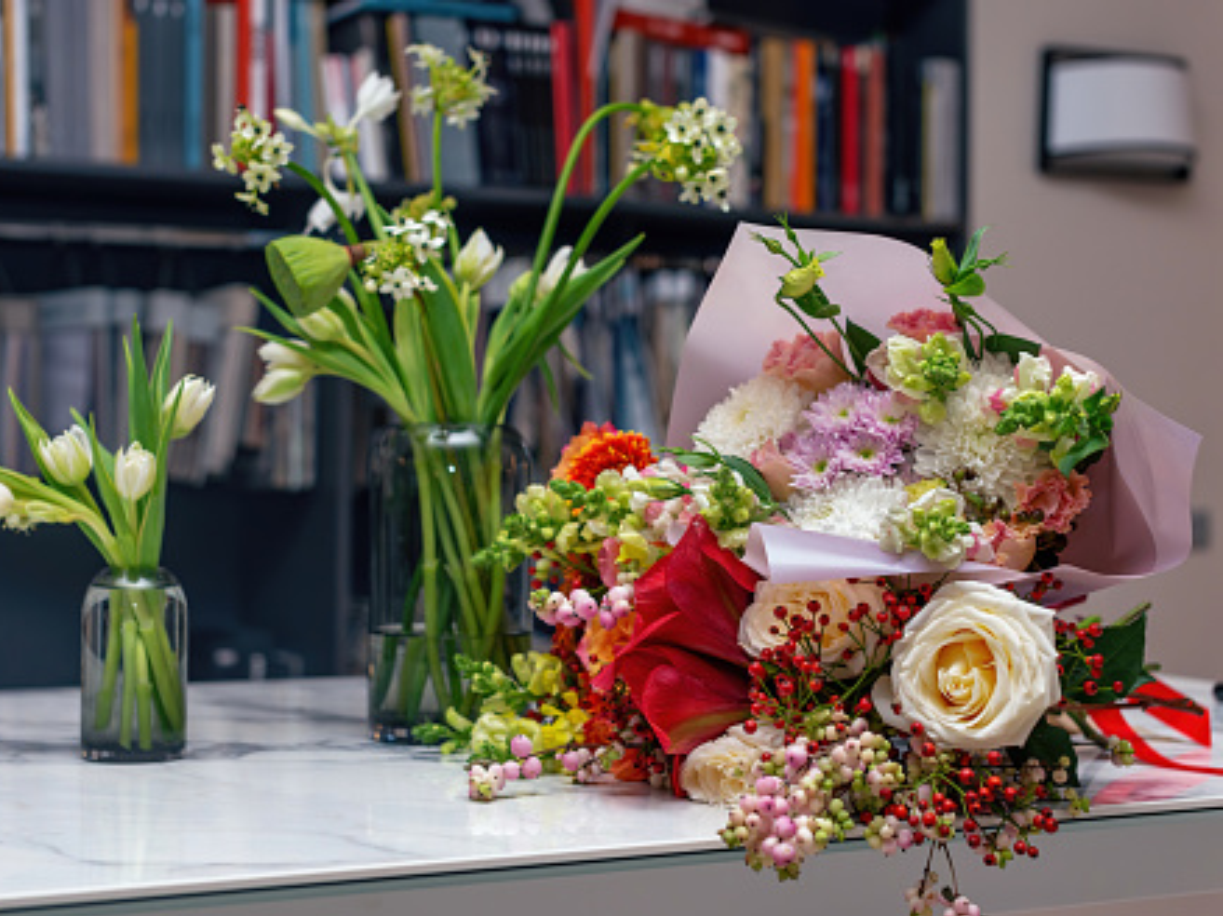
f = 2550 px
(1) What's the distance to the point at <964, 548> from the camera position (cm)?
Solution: 138.1 centimeters
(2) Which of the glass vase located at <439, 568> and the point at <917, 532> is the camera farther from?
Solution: the glass vase located at <439, 568>
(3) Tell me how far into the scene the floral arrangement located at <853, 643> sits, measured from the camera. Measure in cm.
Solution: 139.4 centimeters
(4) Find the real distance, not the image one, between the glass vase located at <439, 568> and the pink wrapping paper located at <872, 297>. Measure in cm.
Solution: 34.4 centimeters
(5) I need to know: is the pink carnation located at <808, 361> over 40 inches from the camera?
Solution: yes
